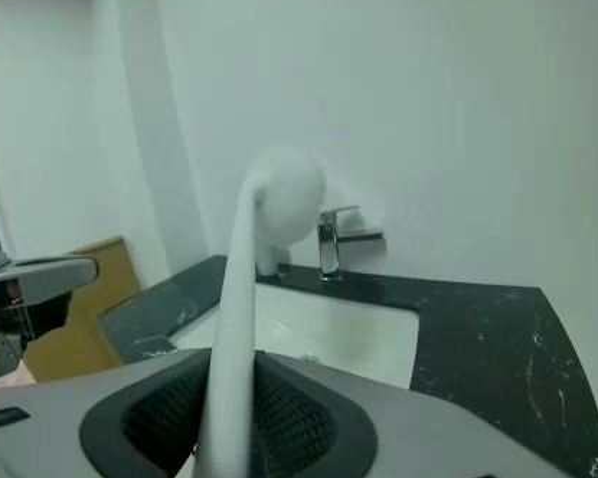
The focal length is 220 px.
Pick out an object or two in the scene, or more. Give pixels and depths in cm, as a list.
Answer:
- cleaning brush (231,346): 9.4 cm

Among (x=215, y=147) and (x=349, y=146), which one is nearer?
(x=349, y=146)

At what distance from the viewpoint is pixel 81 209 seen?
0.73 metres

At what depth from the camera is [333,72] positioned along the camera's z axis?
52.3 centimetres

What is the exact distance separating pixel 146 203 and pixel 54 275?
764 millimetres

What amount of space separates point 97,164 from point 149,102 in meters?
0.49

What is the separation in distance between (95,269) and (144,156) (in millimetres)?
744

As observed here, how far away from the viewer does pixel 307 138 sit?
0.62 m

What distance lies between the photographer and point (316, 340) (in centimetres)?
46.2

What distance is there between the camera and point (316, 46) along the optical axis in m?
0.51

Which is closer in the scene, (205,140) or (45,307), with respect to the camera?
(45,307)

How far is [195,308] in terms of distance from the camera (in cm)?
54.5

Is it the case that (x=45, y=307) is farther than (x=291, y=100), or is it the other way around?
(x=291, y=100)

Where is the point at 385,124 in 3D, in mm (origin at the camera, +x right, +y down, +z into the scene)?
(229, -283, 524)

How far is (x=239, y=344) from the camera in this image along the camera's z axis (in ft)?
0.31

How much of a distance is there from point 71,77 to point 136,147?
0.71 metres

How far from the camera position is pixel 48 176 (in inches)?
22.39

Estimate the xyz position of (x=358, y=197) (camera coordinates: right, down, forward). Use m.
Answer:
(0.166, -0.113, 0.617)
